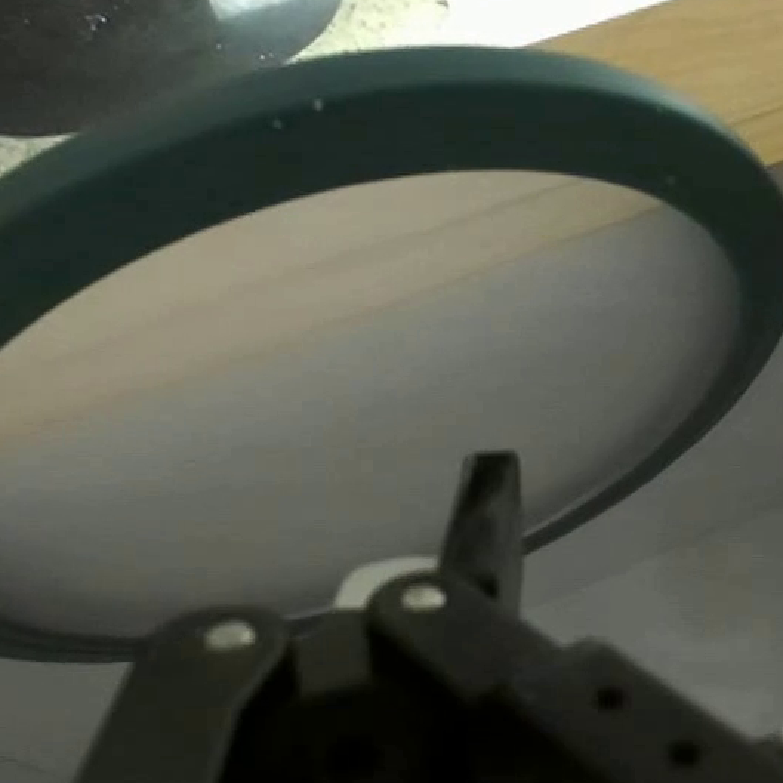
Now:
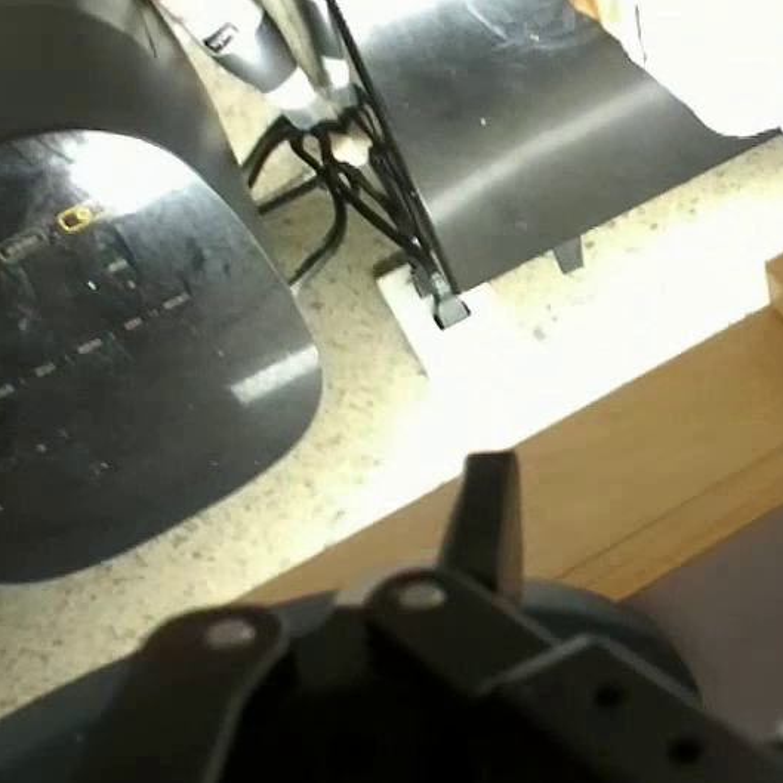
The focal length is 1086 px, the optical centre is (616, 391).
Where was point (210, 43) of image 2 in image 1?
out of view
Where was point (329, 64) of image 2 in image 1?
out of view
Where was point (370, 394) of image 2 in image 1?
[383, 15]
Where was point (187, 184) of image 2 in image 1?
out of view
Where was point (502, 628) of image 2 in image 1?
on the gripper
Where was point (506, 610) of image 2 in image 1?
on the gripper
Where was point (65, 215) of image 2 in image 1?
out of view
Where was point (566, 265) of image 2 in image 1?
out of view
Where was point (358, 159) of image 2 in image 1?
out of view
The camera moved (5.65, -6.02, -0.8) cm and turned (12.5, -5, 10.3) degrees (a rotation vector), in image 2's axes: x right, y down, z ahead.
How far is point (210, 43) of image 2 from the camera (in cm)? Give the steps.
In image 1: out of view, so can't triangulate
Estimated depth ≈ 75.3 cm
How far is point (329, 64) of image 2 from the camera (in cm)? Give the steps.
In image 1: out of view, so can't triangulate
Estimated depth ≈ 80.7 cm
